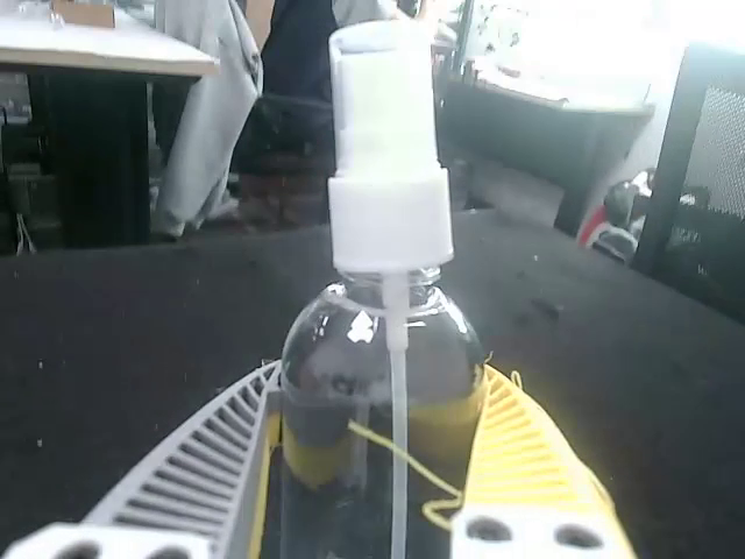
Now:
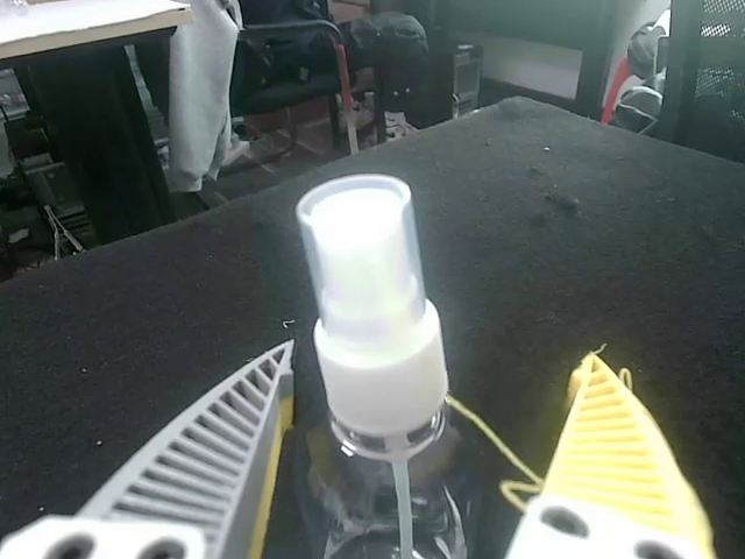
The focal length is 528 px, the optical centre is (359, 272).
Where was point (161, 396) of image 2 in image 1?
[120, 406]
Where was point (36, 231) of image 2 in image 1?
[2, 237]
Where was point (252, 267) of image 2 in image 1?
[238, 300]
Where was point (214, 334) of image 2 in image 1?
[189, 356]
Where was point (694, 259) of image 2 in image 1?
[666, 383]
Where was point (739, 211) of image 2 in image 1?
[709, 350]
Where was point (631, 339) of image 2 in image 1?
[605, 445]
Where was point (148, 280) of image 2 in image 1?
[129, 290]
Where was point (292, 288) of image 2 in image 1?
[276, 328]
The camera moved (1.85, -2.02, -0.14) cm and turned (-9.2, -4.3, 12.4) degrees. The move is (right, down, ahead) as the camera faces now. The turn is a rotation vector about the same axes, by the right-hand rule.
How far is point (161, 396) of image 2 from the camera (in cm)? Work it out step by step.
Same point in image 1: (120, 406)
Lens distortion: small
Without the rotation = (120, 406) rotated by (9.2, 4.3, -12.4) degrees = (196, 357)
Shift in y = 357 - 396 = -39 px
Pixels from centre = 357 - 272 = 85 px
Depth = (focal length * move down - pixels from centre * move ahead) / shift = (528 * (-2.02) - 85 * (-0.14)) / (-39) = (-1066.56 - (-11.9)) / (-39) = -1054.66 / (-39) = 27.0 cm
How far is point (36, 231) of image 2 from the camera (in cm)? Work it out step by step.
Same point in image 1: (2, 237)
Lens distortion: small
Without the rotation = (2, 237) rotated by (9.2, 4.3, -12.4) degrees = (45, 226)
Shift in x = 45 - 36 = 9 px, too small to triangulate
Depth: about 145.4 cm
